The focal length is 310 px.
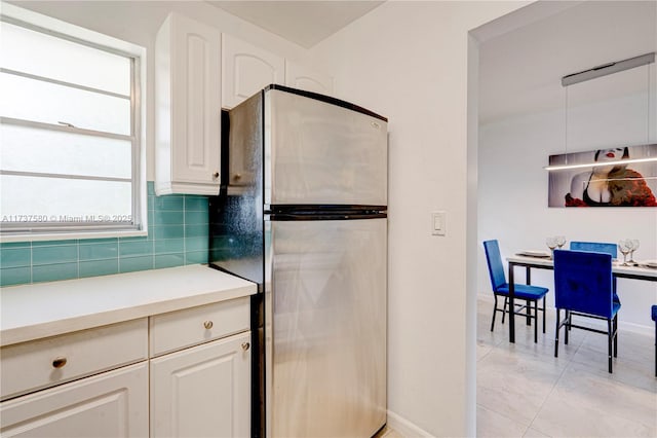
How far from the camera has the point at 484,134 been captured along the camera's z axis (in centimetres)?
440

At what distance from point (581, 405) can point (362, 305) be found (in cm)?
173

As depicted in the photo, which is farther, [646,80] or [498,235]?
[498,235]

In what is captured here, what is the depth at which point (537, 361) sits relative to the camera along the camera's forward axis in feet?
8.46

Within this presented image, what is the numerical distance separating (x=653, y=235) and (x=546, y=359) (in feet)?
5.97

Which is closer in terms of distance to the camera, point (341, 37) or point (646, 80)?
point (341, 37)

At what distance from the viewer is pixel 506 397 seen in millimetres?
2090

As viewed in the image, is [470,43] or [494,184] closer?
[470,43]

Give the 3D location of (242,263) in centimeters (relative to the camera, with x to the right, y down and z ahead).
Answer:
(-41, 21, 146)

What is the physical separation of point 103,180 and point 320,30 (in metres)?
1.65

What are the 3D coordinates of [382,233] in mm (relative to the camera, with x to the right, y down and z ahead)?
(299, 83, 1698)

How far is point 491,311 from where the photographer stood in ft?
12.8

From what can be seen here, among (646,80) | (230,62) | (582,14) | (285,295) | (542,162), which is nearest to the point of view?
(285,295)

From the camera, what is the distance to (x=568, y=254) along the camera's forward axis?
8.54ft

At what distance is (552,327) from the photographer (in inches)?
132

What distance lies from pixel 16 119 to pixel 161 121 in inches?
24.0

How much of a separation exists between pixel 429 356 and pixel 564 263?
1844 mm

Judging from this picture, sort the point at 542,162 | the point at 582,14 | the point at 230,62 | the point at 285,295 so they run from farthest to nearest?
the point at 542,162 > the point at 582,14 > the point at 230,62 > the point at 285,295

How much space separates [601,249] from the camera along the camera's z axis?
10.6 ft

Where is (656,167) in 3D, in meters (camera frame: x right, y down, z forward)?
(3.26, -0.52, 3.04)

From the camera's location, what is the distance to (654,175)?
305cm

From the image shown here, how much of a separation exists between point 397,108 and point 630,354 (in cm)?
310

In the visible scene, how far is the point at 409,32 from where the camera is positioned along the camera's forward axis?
1.68 m
